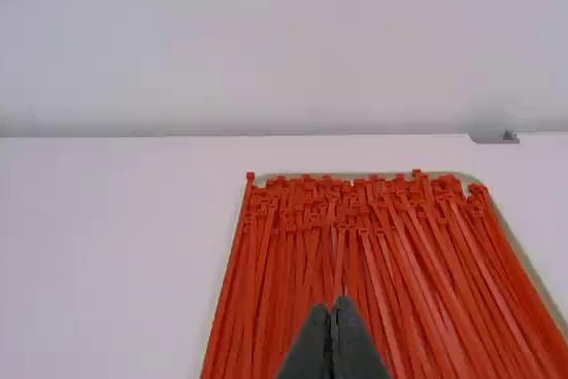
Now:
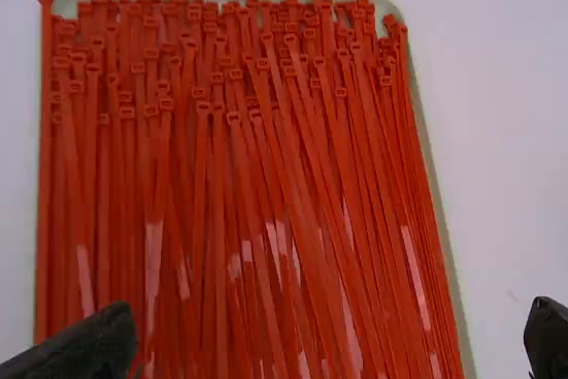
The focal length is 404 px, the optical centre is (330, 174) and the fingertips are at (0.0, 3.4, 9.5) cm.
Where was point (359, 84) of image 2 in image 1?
[455, 215]
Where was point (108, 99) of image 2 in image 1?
[279, 222]
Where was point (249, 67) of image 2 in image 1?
[373, 206]
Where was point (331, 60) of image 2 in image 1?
[432, 205]
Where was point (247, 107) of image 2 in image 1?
[373, 228]
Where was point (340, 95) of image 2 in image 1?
[442, 222]
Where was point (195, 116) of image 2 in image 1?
[336, 232]
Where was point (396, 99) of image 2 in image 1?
[487, 224]
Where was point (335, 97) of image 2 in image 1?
[438, 223]
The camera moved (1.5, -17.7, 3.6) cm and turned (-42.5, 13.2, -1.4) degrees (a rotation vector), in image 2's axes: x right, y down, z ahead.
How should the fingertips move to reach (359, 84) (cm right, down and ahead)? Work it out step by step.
Match in image 1: (455, 215)
Lens distortion: small
Without the rotation = (455, 215) rotated by (42.5, -13.2, 1.4) degrees = (374, -119)
Shift in y = -119 - 84 = -203 px
Pixels from centre = -119 - 174 = -293 px
Depth = (focal length * move down - pixels from centre * move ahead) / shift = (404 * (-17.7) - (-293) * 3.6) / (-203) = (-7150.8 - (-1054.8)) / (-203) = -6096 / (-203) = 30.0 cm
Right of the camera = (x - centre x) * depth / focal length = (359 - 330) * 30.0 / 404 = 2.2 cm
Down from the camera = (y - centre y) * depth / focal length = (84 - 174) * 30.0 / 404 = -6.7 cm
From the fingertips = (right, down, depth) - fingertips = (2.2, -6.7, 30.0) - (0.0, 3.4, 9.5) = (2.2, -10.1, 20.5) cm
If I closed now, would that point be between the fingertips? no
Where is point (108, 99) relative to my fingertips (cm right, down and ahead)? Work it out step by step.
Match in image 1: (279, 222)
Lens distortion: small
Without the rotation = (279, 222) rotated by (42.5, -13.2, 1.4) degrees = (153, -131)
Shift in y = -131 - 99 = -230 px
Pixels from centre = -131 - 174 = -305 px
Depth = (focal length * move down - pixels from centre * move ahead) / shift = (404 * (-17.7) - (-305) * 3.6) / (-230) = (-7150.8 - (-1098)) / (-230) = -6052.8 / (-230) = 26.3 cm
Right of the camera = (x - centre x) * depth / focal length = (108 - 330) * 26.3 / 404 = -14.5 cm
Down from the camera = (y - centre y) * depth / focal length = (99 - 174) * 26.3 / 404 = -4.9 cm
From the fingertips = (right, down, depth) - fingertips = (-14.5, -4.9, 26.3) - (0.0, 3.4, 9.5) = (-14.5, -8.3, 16.8) cm
If I closed now, would that point be between the fingertips? no
